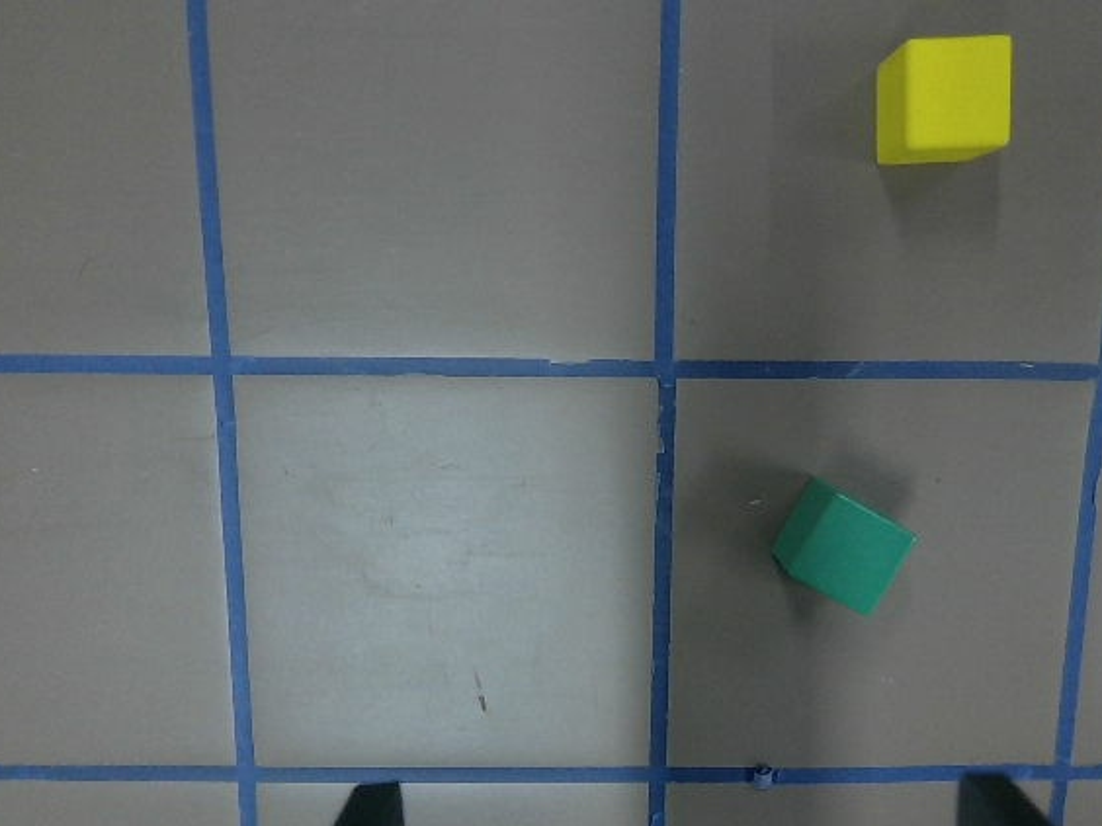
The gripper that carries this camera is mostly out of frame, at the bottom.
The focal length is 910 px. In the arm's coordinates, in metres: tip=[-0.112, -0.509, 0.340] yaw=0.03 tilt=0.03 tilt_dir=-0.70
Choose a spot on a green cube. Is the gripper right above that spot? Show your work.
Green cube: pixel (845, 545)
Spot straight below the gripper: (616, 493)
Offset right in the image ~ 0.113 m
Offset up in the image ~ -0.021 m
Image right, in the arm's axes = (cos(yaw), sin(yaw)) = (cos(0.03), sin(0.03)) = (1.000, 0.030)
Image up, in the arm's axes = (-sin(yaw), cos(yaw)) = (-0.030, 1.000)
Move = offset right * image right + offset up * image up = 0.113 * (1.000, 0.030) + (-0.021) * (-0.030, 1.000) = (0.114, -0.018) m
Target = tip + move = (-0.112, -0.509) + (0.114, -0.018) = (0.002, -0.527) m
Distance to move = sqrt(0.114**2 + (-0.018)**2) = 0.115 m
Lined up (within 0.02 m)? 0.115 >= 0.02, so no
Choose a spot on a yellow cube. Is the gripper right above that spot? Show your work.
Yellow cube: pixel (944, 98)
Spot straight below the gripper: (616, 493)
Offset right in the image ~ 0.156 m
Offset up in the image ~ 0.191 m
Image right, in the arm's axes = (cos(yaw), sin(yaw)) = (cos(0.03), sin(0.03)) = (1.000, 0.030)
Image up, in the arm's axes = (-sin(yaw), cos(yaw)) = (-0.030, 1.000)
Move = offset right * image right + offset up * image up = 0.156 * (1.000, 0.030) + 0.191 * (-0.030, 1.000) = (0.150, 0.196) m
Target = tip + move = (-0.112, -0.509) + (0.150, 0.196) = (0.038, -0.313) m
Distance to move = sqrt(0.150**2 + 0.196**2) = 0.247 m
Lined up (within 0.02 m)? 0.247 >= 0.02, so no
